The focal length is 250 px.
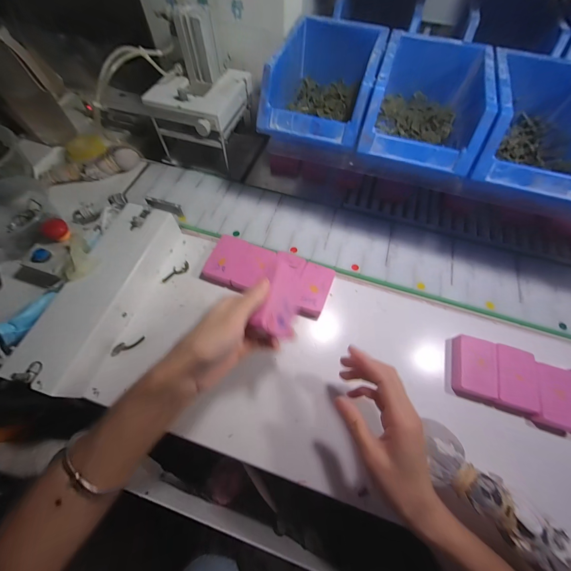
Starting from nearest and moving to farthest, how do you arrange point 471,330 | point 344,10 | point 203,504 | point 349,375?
point 349,375 → point 203,504 → point 344,10 → point 471,330

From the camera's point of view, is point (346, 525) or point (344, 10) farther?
point (344, 10)

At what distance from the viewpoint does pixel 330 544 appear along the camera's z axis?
0.299 meters

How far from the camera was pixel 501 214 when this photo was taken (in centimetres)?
43.3

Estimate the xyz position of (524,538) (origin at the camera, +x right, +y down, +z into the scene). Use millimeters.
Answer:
(206, 218, 219)

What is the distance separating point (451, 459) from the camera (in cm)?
24.5

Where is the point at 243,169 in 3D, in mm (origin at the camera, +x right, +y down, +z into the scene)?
(-78, -216, 474)

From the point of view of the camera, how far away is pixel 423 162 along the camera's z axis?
289mm

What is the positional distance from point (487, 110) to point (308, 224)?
0.797ft

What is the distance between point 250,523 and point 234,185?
503 millimetres

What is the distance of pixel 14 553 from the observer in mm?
180

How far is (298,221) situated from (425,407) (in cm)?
65.9

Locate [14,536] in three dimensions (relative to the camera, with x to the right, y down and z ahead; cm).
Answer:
(-19.4, 17.9, 18.2)

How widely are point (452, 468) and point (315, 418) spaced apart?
0.449ft

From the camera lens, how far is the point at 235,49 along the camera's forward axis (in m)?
0.421

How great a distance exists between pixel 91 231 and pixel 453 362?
1.732ft

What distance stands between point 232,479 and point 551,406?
40.6 cm

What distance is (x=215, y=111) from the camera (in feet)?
1.247

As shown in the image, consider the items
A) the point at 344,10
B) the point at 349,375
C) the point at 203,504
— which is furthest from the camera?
the point at 344,10

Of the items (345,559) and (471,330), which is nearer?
(345,559)

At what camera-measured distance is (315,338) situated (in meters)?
0.848

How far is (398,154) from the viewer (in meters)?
0.291

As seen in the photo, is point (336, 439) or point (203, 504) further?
point (203, 504)
